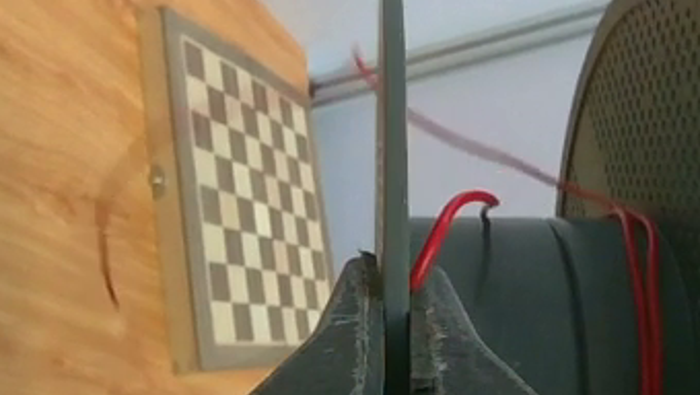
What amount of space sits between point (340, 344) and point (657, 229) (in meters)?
0.113

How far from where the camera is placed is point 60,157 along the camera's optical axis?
59.0cm

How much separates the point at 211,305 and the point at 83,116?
0.553 feet

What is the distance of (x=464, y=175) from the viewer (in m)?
1.032

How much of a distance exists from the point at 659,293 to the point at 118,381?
47.3 cm

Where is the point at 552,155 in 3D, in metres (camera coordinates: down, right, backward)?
(-0.048, 0.230, -0.996)

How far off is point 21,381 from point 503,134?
2.145 ft

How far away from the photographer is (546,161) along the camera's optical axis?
0.997 meters

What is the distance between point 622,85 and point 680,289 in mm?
56

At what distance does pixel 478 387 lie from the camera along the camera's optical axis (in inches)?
3.69

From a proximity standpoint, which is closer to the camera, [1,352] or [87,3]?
[1,352]

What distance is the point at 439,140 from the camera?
1057 millimetres

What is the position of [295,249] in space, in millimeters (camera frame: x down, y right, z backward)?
(50, -50, -854)

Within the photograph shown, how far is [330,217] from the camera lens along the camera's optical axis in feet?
3.540

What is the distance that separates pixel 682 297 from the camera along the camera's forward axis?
0.182 metres

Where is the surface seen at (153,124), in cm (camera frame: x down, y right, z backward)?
(-5.7, -15.1, -70.0)

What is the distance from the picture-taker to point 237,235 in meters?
0.750

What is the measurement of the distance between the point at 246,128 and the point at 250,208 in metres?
0.075

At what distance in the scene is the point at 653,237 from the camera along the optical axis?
7.60 inches
